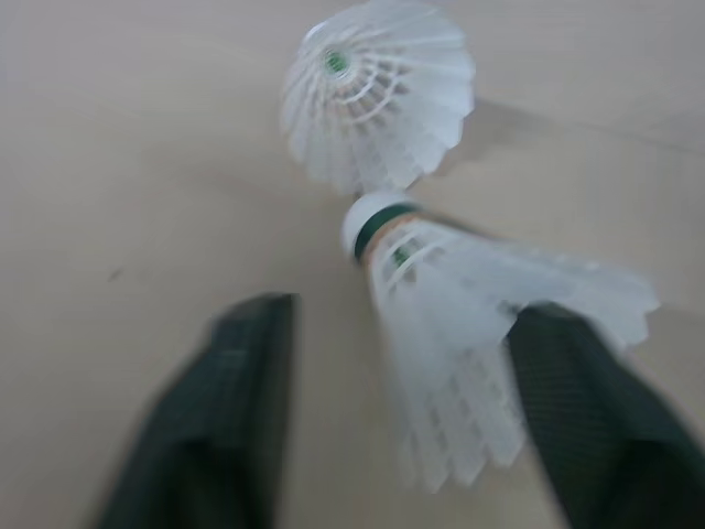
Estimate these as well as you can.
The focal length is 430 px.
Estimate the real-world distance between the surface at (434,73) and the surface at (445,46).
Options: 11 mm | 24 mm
11 mm
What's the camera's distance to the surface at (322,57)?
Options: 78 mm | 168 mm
168 mm
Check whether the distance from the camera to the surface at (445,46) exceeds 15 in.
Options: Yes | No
No
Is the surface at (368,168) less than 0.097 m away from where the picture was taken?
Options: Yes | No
No
